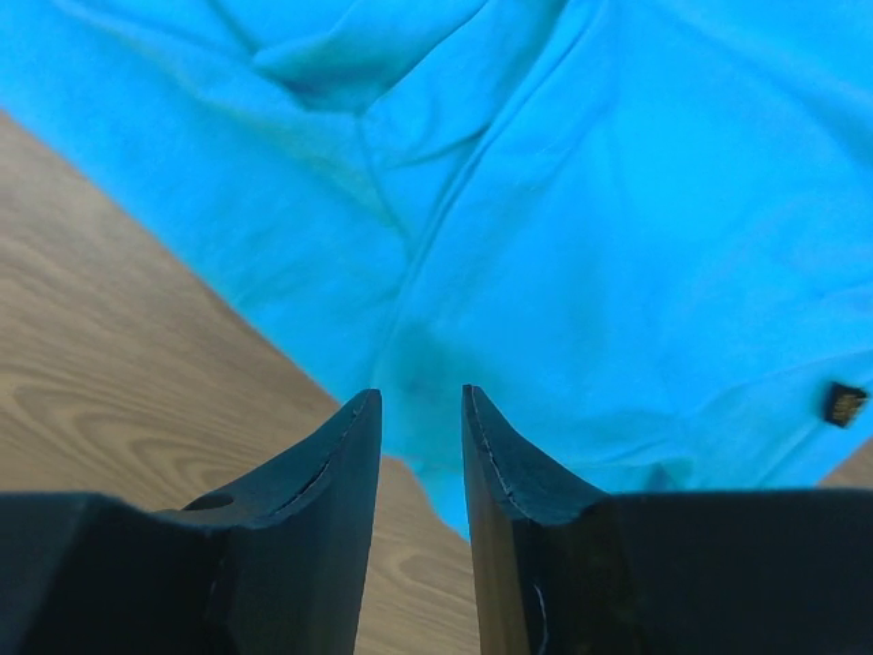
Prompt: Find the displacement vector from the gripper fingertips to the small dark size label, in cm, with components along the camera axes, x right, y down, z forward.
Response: (16.1, 0.8, 5.5)

